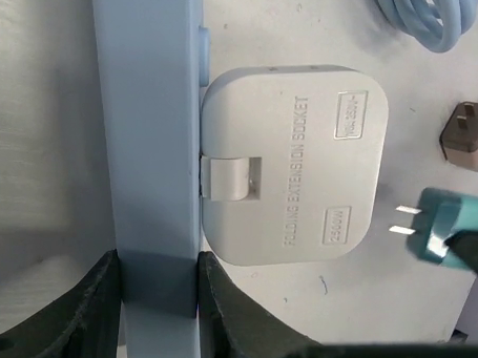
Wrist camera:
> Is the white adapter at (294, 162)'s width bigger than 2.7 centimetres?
Yes.
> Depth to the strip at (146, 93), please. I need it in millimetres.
Maybe 110 millimetres.
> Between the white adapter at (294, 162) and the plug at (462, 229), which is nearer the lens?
The white adapter is the nearer one.
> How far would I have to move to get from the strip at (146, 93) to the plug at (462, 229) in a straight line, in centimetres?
Just about 20.8 centimetres.
